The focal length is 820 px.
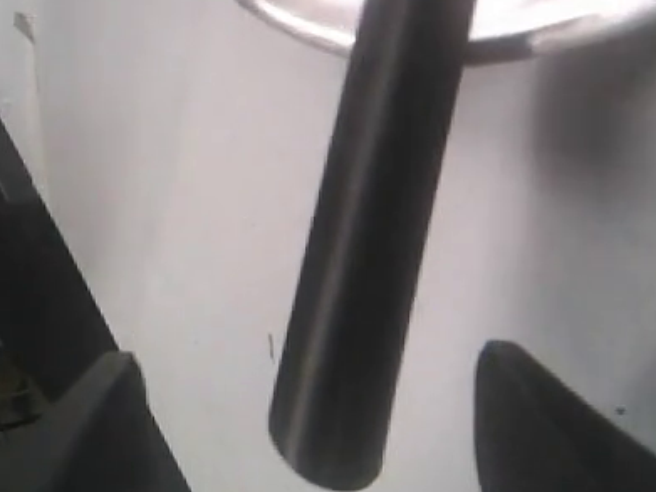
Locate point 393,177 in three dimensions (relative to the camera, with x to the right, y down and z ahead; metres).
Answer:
(0.010, -0.010, 0.123)

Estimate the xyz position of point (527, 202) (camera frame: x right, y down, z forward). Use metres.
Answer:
(0.034, -0.008, 0.143)

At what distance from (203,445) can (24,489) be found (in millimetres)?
191

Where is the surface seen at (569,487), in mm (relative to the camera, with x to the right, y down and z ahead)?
(24, 24, 85)

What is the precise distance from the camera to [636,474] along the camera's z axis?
8.4 centimetres

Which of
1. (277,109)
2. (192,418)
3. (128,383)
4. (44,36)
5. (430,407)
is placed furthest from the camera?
(44,36)

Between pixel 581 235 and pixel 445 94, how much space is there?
34mm

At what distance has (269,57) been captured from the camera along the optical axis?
19.9 centimetres

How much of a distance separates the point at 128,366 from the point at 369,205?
0.138ft

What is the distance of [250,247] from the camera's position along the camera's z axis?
222 mm

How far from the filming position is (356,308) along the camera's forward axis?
0.128 metres

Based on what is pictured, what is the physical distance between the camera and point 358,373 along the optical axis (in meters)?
0.131

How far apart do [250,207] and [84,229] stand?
0.440ft

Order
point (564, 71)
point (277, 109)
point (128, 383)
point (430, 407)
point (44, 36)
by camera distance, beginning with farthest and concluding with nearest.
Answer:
point (44, 36) > point (277, 109) > point (430, 407) > point (564, 71) > point (128, 383)

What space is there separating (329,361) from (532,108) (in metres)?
0.054

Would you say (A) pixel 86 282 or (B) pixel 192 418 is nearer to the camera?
(B) pixel 192 418

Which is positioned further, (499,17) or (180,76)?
(180,76)

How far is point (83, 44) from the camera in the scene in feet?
0.970

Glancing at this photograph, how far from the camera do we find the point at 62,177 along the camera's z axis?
13.36 inches

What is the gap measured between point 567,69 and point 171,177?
0.494 feet

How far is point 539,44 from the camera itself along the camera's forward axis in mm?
118

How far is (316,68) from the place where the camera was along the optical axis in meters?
0.185

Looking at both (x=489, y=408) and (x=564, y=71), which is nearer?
(x=489, y=408)
